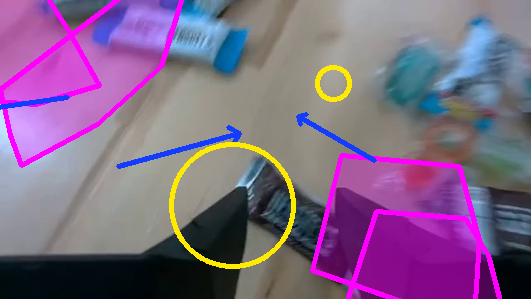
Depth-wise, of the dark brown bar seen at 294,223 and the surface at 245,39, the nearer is the dark brown bar seen at 294,223.
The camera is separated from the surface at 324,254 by 12.2 centimeters.
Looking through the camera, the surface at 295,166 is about 14.1 centimeters away.
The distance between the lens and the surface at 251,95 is 15.8 centimeters.
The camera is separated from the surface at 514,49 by 15.9 centimeters.
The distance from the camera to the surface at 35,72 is 16.4 centimeters.
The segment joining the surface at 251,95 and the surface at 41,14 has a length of 16.2 centimeters.
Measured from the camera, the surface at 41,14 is 18.4 centimeters away.
